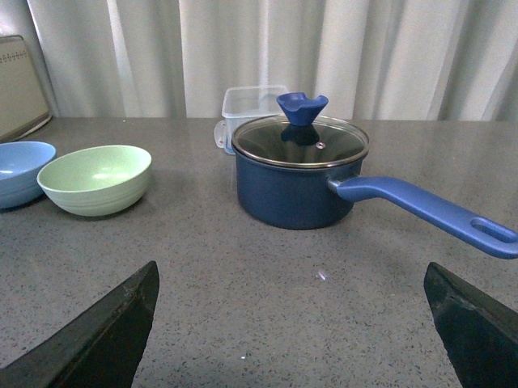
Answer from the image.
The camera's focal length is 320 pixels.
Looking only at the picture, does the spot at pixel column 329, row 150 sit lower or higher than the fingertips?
Higher.
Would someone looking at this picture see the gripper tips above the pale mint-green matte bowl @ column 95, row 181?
No.
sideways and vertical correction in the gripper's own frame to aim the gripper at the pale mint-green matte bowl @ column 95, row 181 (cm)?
Left: 24.6 cm, down: 14.3 cm.
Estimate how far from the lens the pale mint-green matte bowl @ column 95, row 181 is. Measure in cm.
46.5 cm.
